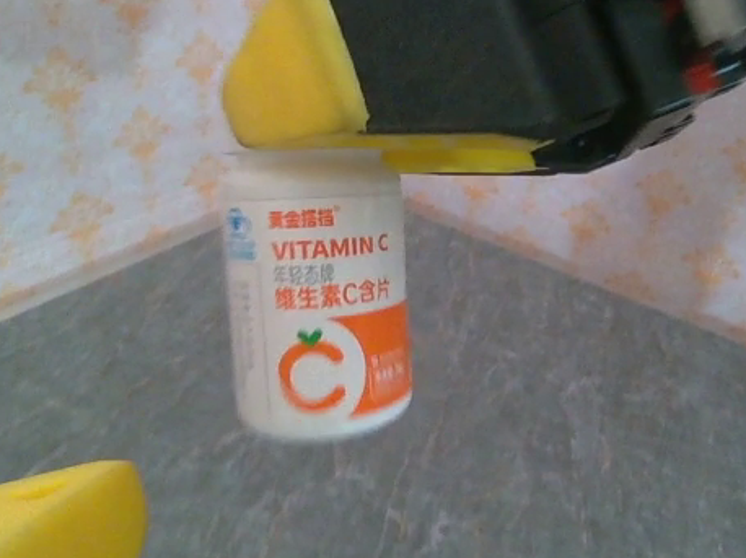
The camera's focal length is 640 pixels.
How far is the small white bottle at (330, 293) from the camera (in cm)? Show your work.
True size ~ 4.0 cm
Endpoints: (228, 299), (404, 290)
Apparent size = sqrt((404 - 228)**2 + (299 - 290)**2) = 176 px
Depth = focal length * true size / apparent size = 640 * 4.0 / 176 = 14.5 cm
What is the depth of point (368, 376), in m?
0.143
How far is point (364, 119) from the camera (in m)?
0.119
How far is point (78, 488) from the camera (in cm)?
7.7
